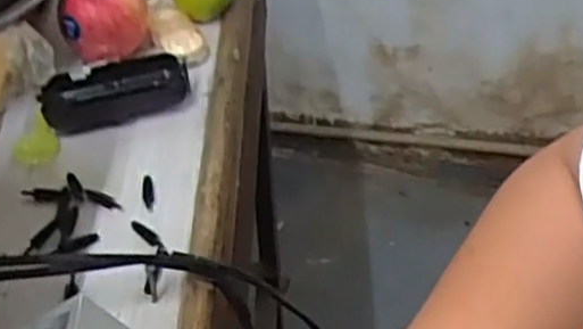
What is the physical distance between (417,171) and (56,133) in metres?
1.040

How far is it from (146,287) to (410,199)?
1.144m

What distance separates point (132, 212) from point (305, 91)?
994mm

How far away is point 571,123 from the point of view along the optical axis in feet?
4.658

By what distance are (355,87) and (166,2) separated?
2.631 ft

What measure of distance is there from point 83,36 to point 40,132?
96mm

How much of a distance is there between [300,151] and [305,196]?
91 millimetres

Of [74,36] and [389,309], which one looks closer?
[74,36]

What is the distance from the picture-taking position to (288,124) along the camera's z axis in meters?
1.572

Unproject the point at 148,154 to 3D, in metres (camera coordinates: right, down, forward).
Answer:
(-0.104, -0.007, 0.591)

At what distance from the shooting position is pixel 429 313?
0.362m

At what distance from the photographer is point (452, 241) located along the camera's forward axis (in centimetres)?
143.2

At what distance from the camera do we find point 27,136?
605 millimetres

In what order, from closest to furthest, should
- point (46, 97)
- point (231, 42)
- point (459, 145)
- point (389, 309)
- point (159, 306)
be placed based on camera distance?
point (159, 306), point (46, 97), point (231, 42), point (389, 309), point (459, 145)

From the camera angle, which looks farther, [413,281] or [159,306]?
[413,281]

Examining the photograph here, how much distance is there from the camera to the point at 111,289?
0.503 metres

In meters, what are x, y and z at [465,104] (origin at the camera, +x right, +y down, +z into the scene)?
(0.309, -0.107, 1.446)

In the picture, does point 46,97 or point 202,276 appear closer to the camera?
point 202,276

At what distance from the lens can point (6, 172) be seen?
1.950 feet

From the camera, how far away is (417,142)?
60.02 inches

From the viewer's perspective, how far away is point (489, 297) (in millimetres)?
360

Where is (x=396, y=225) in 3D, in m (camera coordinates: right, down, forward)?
(0.179, 0.105, 1.392)

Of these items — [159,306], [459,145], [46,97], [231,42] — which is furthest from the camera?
[459,145]
